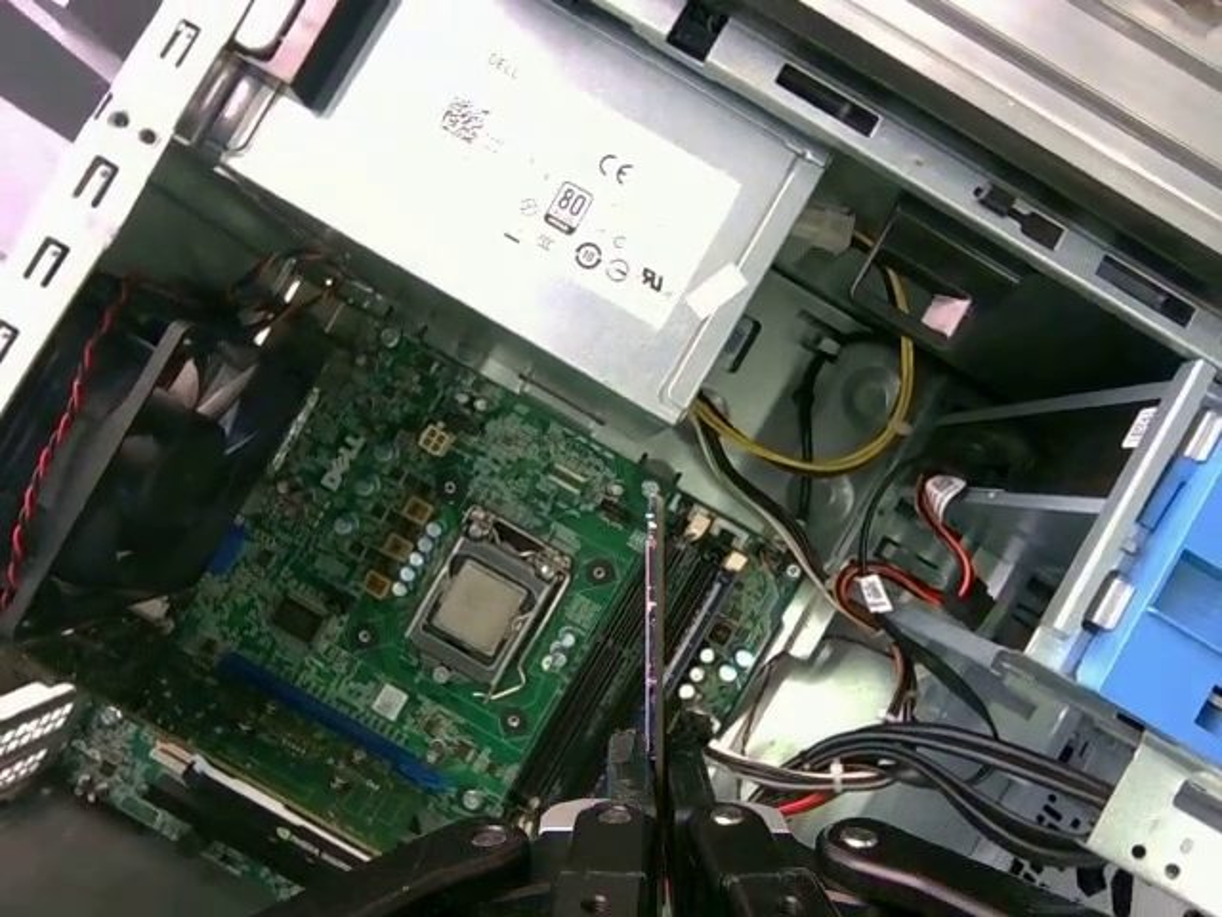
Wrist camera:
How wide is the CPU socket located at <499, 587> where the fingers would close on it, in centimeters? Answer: 4.8 centimeters
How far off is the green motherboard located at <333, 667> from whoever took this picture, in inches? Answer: 13.0 inches
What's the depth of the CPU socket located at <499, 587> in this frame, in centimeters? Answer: 32.6 centimeters
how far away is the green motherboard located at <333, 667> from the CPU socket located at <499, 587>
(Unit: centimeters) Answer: 8.2 centimeters
